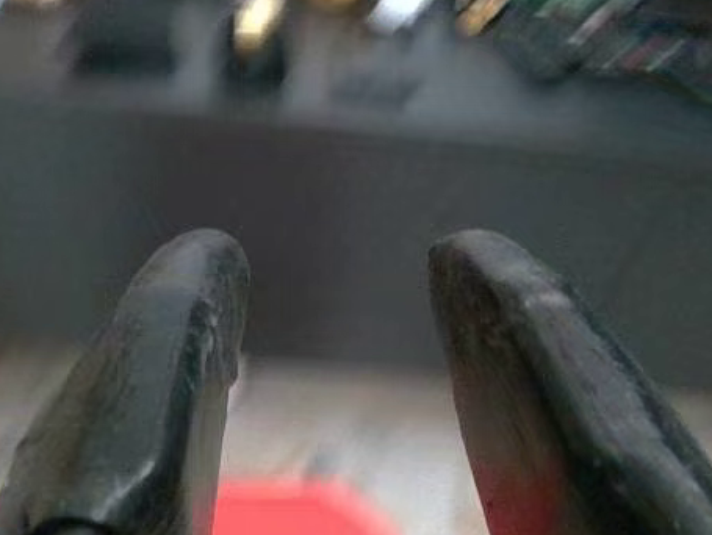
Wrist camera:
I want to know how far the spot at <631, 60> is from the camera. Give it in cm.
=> approx. 71.5 cm
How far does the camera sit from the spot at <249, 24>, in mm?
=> approx. 524 mm
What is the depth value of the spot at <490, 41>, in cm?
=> approx. 72.7 cm
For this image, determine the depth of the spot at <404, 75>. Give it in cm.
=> approx. 60.8 cm
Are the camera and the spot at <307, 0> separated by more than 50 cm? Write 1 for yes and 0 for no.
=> 1
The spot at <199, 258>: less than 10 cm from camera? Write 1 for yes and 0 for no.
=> 1
